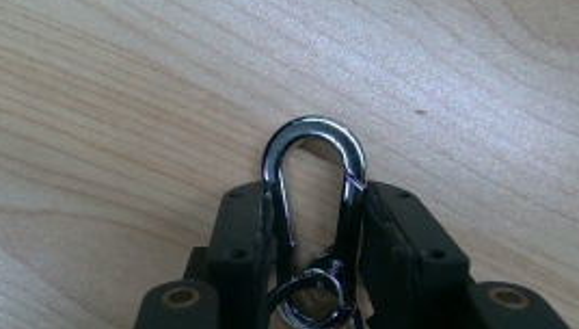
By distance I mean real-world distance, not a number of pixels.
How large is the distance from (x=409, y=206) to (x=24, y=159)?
3.43 inches

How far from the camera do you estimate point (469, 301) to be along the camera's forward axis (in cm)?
6.8

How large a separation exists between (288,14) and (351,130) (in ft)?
0.10

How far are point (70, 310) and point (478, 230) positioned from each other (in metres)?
0.10

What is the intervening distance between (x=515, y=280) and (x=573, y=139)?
0.04 m

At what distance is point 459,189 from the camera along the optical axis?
115 mm

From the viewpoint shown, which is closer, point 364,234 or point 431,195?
point 364,234

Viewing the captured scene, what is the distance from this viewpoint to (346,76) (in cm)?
11.3

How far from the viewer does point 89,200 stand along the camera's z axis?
0.358ft

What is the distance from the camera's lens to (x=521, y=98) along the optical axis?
11.6cm

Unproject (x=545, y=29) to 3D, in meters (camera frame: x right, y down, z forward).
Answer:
(0.062, -0.032, 0.117)

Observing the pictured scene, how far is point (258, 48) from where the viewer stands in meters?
0.11

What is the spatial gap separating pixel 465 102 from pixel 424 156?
16 millimetres

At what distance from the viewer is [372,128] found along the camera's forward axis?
0.373 ft

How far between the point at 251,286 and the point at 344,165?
0.04 meters

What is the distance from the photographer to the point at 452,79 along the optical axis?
11.5 centimetres

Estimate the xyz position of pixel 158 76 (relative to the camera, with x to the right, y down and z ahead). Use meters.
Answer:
(-0.031, -0.020, 0.111)

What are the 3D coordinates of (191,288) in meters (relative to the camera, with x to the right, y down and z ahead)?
(-0.015, 0.019, 0.069)

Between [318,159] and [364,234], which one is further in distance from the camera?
[318,159]

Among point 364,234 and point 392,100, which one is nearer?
point 364,234

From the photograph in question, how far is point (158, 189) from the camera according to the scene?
11.0 centimetres
